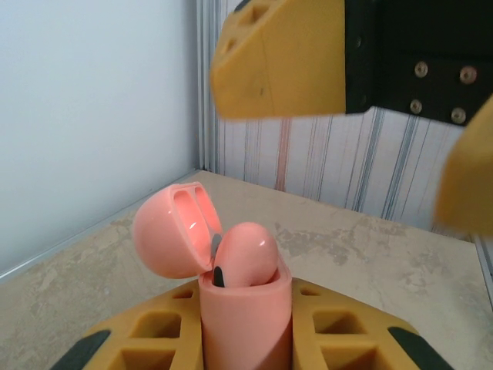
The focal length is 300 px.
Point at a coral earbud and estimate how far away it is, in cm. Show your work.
Position in the image: (245, 262)
Opposite edges: (216, 254), (277, 254)
Apparent size = 277 - 216 = 61 px
True size: about 1.5 cm
Distance = focal length * true size / apparent size = 300 * 1.5 / 61 = 7.4 cm
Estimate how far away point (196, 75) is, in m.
0.898
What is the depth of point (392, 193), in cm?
74.5
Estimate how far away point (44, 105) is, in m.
0.563
